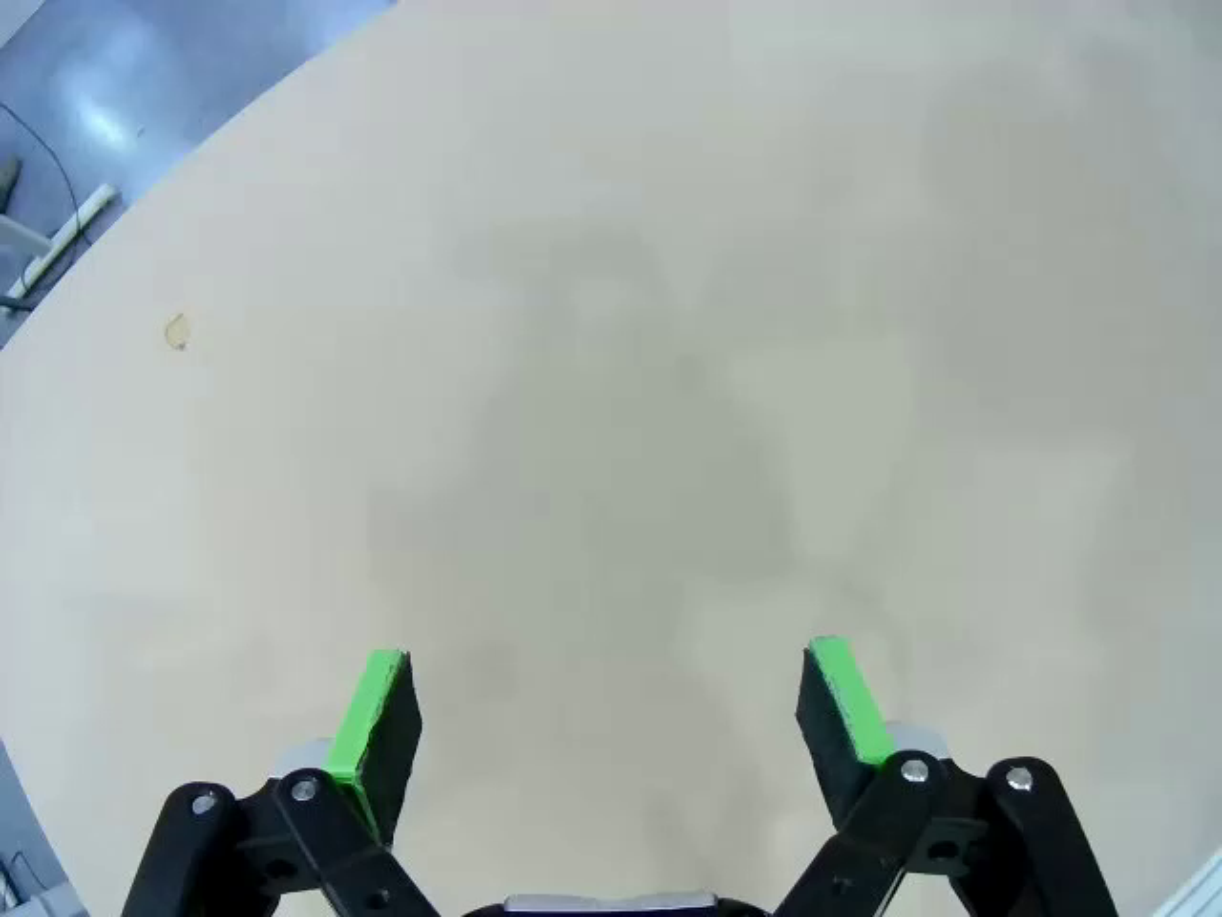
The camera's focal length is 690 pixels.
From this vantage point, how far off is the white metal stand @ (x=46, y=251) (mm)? 1338
